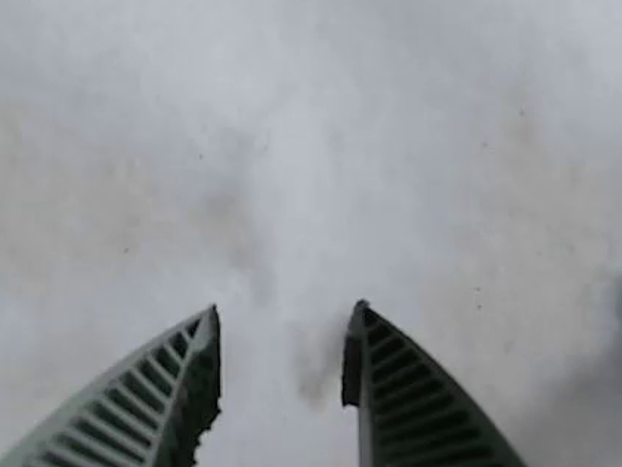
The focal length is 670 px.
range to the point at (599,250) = 15.9 cm
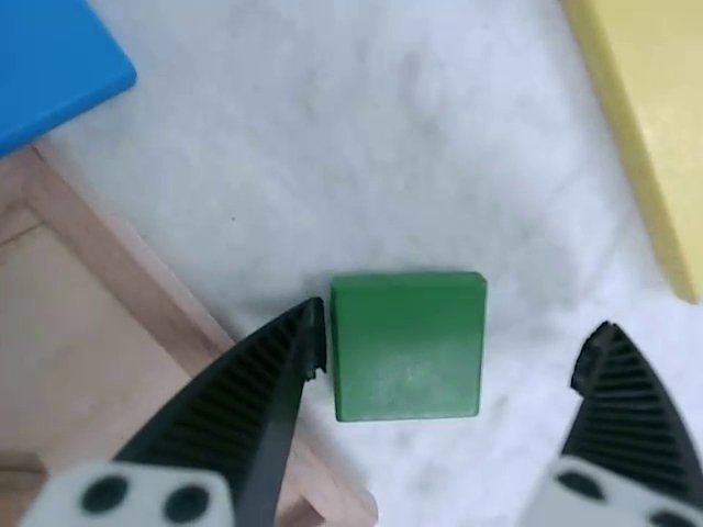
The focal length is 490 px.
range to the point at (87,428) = 12.7 cm
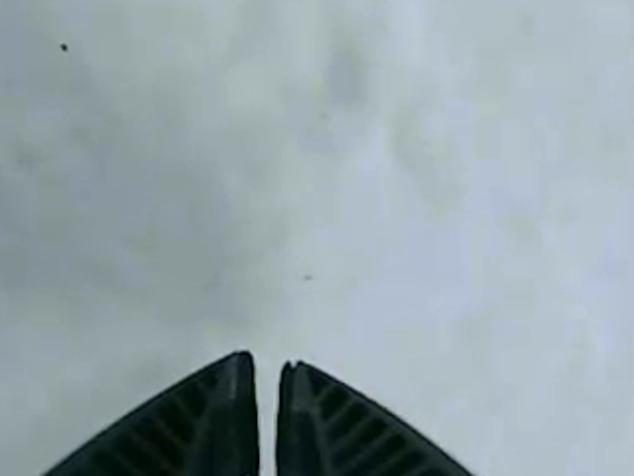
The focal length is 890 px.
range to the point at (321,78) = 12.8 cm
